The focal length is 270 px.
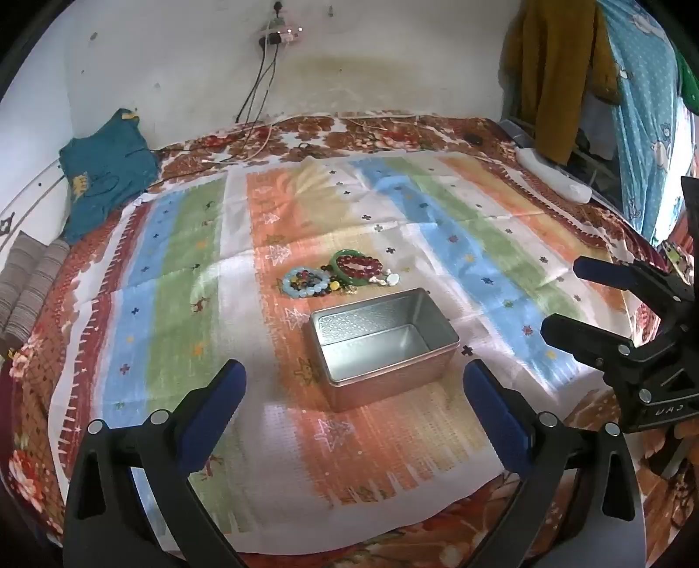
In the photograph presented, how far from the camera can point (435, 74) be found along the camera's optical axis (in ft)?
2.996

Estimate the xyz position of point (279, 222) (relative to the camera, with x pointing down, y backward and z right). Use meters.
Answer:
(-0.133, -0.516, -0.150)

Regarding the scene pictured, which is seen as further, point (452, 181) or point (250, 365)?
point (452, 181)

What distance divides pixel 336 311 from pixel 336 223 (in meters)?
0.267

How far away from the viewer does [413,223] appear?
0.514m

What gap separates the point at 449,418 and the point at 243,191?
2.098ft

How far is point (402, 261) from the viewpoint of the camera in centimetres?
45.3

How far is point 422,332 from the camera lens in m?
0.332

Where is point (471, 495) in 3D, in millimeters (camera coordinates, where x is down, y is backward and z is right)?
(199, -183, 112)

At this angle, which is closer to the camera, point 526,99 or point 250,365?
point 250,365

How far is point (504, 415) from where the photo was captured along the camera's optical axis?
0.072m

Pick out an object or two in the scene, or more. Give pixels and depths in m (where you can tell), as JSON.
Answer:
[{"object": "bed", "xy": [393, 130], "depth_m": 0.937}, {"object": "pale blue bead bracelet", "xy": [304, 284]}, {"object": "white pendant", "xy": [392, 278], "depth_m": 0.416}, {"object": "green bangle", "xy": [338, 261]}, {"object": "red bead bracelet", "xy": [360, 263]}, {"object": "power strip", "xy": [284, 37]}]

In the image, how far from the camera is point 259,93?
0.813m

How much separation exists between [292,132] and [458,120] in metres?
0.795

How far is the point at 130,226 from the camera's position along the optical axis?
503mm

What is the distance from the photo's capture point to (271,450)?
0.225 metres

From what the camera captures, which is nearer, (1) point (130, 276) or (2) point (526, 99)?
(1) point (130, 276)

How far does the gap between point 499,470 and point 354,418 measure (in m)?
0.170
